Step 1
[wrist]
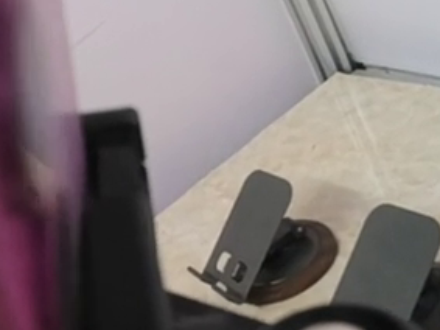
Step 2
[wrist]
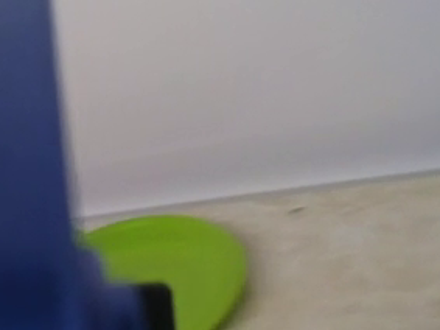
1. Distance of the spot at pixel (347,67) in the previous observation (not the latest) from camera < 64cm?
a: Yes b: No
b
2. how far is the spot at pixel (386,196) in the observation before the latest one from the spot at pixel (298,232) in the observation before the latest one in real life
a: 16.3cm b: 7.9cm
b
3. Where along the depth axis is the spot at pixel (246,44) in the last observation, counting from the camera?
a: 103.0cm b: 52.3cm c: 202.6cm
b
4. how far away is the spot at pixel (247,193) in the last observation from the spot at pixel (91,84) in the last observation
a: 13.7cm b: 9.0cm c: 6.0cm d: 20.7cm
a
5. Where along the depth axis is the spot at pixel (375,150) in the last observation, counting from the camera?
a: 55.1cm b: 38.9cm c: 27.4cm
a
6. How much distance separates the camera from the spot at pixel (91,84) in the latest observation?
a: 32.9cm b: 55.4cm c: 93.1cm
b
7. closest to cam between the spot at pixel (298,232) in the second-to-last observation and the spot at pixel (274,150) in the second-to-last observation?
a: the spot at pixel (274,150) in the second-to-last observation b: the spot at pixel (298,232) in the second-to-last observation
b
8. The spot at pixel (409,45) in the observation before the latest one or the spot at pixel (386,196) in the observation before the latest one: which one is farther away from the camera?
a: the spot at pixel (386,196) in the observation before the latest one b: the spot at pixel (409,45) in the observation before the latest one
b
